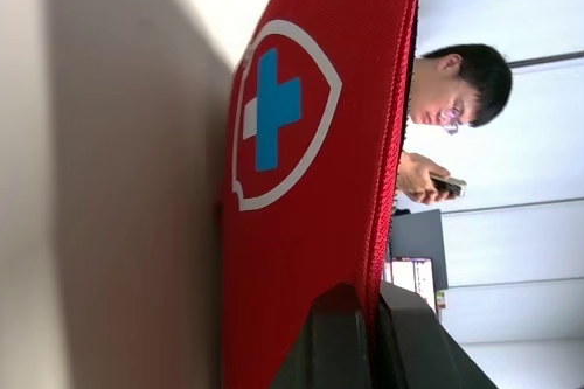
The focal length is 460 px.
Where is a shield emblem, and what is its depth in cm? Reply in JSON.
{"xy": [290, 83], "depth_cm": 12.8}
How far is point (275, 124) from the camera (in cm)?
13.4
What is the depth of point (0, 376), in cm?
9.5
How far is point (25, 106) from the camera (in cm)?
10.1
